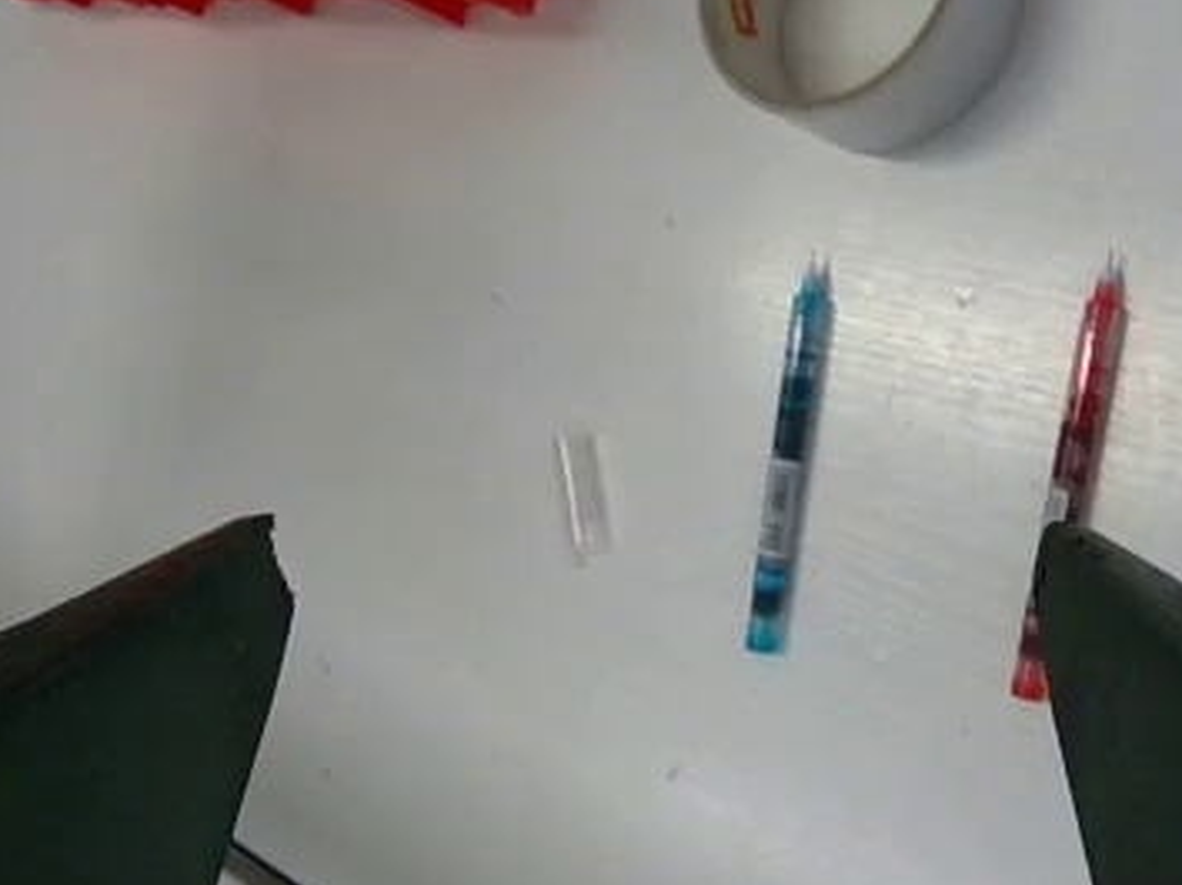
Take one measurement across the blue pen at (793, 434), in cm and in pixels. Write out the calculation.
Actual size ≈ 12.2 cm
Edges: (763, 653), (818, 260)
Size in pixels = √((818 - 763)² + (653 - 260)²) = 397 px
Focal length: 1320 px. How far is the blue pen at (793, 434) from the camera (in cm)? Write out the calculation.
Distance = focal length × actual size / size in pixels = 1320 × 12.2 / 397 = 40.6 cm
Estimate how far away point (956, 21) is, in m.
0.35
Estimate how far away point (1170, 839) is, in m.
0.10
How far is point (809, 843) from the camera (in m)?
0.39
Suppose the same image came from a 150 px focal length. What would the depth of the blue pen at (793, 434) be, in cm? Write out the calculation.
Distance = focal length × actual size / size in pixels = 150 × 12.2 / 397 = 4.6 cm
